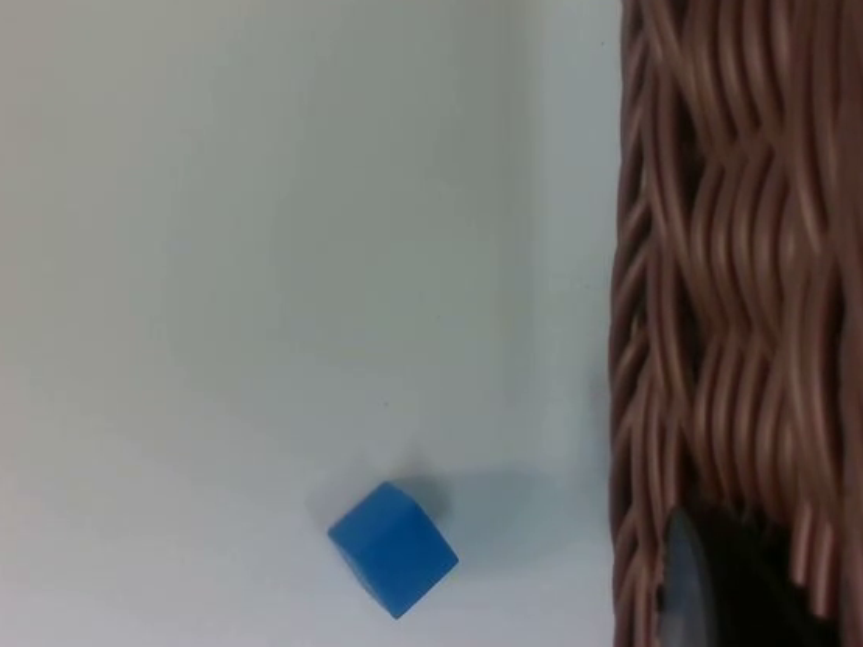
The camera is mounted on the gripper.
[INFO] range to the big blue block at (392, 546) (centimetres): 32.7
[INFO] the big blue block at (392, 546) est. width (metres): 0.038
